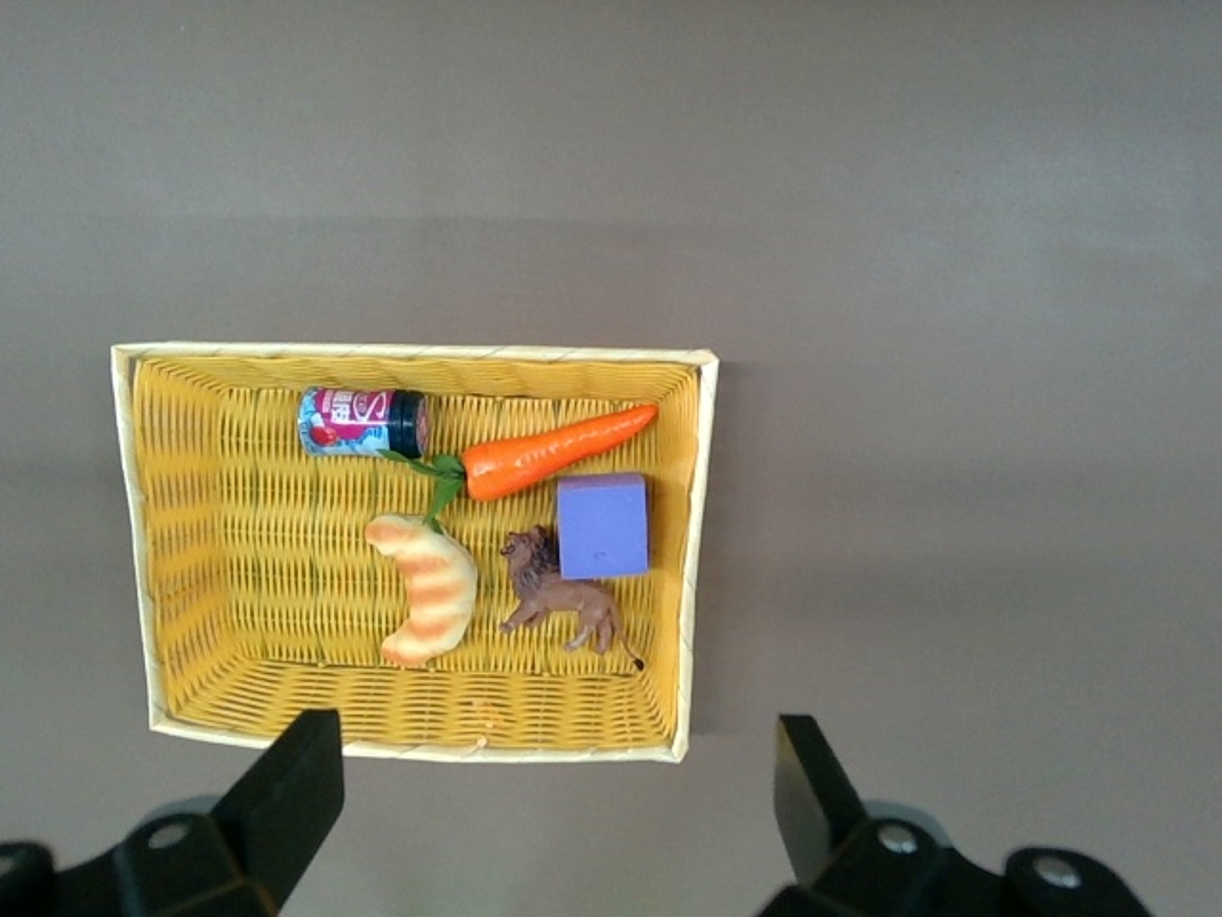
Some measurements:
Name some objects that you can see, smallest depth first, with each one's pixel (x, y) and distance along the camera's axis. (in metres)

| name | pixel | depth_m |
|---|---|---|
| blue block | [602, 520] | 0.498 |
| orange carrot | [499, 469] | 0.516 |
| croissant | [440, 575] | 0.530 |
| brown lion figurine | [531, 556] | 0.535 |
| yellow wicker basket | [264, 600] | 0.572 |

